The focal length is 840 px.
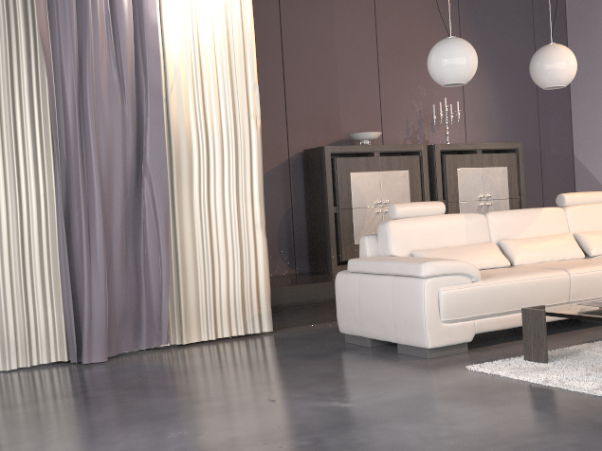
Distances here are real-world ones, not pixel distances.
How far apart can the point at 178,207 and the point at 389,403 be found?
2454 mm

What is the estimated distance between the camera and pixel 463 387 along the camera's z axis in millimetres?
3797

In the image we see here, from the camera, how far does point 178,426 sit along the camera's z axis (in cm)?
343

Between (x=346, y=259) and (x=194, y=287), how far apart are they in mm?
1832

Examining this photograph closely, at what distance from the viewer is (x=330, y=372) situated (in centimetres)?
435

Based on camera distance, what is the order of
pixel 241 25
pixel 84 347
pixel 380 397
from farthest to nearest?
pixel 241 25
pixel 84 347
pixel 380 397

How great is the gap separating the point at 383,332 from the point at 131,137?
198cm

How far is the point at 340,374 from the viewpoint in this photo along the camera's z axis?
4.28 meters

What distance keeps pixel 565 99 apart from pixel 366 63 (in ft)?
8.40

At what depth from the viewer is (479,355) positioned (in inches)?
179

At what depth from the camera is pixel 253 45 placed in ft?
19.2

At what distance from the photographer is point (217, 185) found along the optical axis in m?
5.72

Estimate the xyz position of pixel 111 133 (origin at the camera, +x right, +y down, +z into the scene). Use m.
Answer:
(-1.17, -0.57, 5.20)

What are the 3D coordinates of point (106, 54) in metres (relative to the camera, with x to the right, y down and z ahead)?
(-1.20, -1.05, 5.21)

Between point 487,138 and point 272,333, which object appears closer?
point 272,333

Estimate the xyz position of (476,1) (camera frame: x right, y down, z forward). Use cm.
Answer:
(175, -224, 835)

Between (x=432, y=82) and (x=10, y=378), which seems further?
(x=432, y=82)

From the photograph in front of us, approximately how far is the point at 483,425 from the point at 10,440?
6.15 feet

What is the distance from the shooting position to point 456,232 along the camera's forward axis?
5.45 m

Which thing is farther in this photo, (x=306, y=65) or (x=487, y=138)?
(x=487, y=138)

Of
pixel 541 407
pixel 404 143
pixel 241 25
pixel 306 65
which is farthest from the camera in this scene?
pixel 404 143

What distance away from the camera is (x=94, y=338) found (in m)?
5.10

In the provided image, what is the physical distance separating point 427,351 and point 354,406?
3.56 ft
